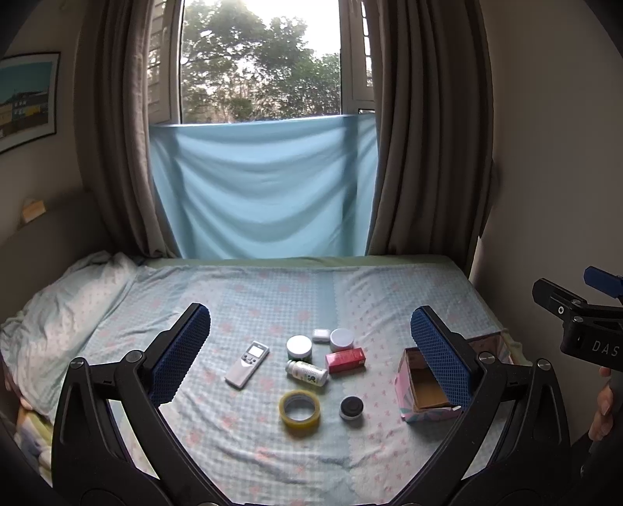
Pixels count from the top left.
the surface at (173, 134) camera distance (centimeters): 104
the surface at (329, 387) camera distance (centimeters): 55
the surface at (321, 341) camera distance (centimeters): 69
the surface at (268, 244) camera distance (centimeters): 132
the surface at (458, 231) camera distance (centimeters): 104
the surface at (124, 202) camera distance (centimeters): 96
